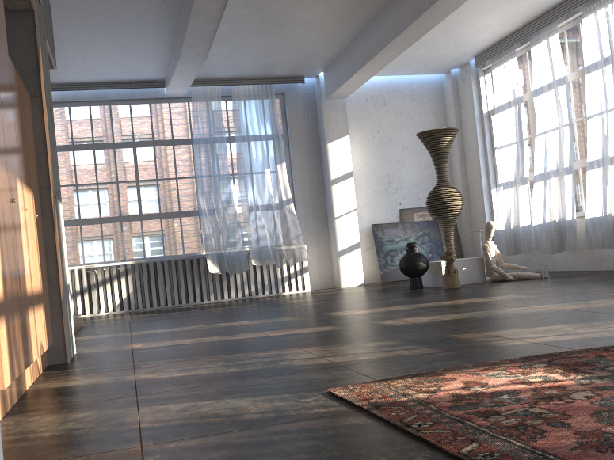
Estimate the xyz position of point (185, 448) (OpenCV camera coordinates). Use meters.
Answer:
(-0.42, 0.75, 2.40)

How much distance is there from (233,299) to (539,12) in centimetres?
684

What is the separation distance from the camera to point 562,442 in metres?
1.99

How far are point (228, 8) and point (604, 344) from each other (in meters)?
7.08

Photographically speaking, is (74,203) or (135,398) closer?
(135,398)

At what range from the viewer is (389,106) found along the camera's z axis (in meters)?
13.8

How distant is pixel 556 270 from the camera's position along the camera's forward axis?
1128 centimetres

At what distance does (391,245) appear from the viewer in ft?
43.9

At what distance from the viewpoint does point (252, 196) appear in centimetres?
1263

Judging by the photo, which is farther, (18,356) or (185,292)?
(185,292)

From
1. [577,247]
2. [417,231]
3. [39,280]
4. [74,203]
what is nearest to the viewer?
[39,280]

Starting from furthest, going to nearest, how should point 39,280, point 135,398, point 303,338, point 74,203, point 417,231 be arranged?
1. point 417,231
2. point 74,203
3. point 303,338
4. point 39,280
5. point 135,398

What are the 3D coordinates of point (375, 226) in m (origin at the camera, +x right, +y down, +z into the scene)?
(1.30, -0.06, 13.41)

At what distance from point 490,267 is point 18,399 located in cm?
752

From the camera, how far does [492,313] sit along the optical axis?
576cm

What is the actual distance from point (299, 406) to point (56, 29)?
26.4 feet

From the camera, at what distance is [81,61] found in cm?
1087

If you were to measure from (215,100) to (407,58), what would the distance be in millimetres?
3526

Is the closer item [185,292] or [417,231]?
[185,292]

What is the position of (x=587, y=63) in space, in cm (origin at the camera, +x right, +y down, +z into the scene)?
(397, -236, 997)

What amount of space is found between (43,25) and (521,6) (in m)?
7.11

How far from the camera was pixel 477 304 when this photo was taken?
22.2ft

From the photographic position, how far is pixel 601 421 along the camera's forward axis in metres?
2.15
